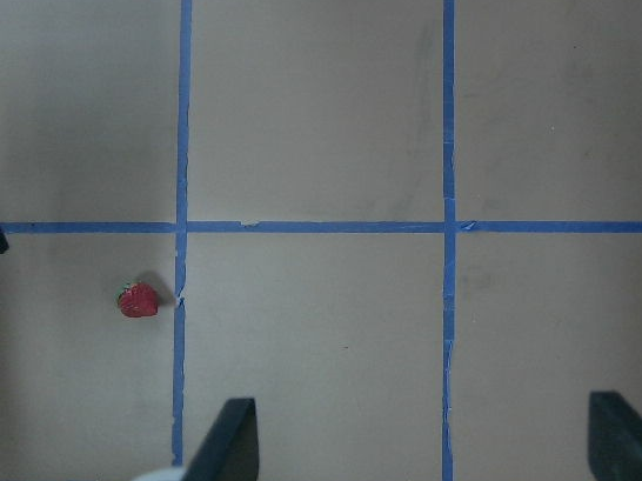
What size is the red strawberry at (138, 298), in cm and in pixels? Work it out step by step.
Real span ~ 3.0 cm
Opposite edges: (138, 282), (138, 316)
Span in the image = 316 - 282 = 34 px
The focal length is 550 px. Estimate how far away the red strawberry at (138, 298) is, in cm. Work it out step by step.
Distance from the camera = focal length * real span / span in the image = 550 * 3.0 / 34 = 48.5 cm
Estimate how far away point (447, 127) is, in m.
0.496
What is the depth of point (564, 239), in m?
0.493
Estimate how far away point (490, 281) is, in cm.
49.3
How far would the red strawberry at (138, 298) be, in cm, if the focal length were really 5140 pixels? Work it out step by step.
Distance from the camera = focal length * real span / span in the image = 5140 * 3.0 / 34 = 453.5 cm
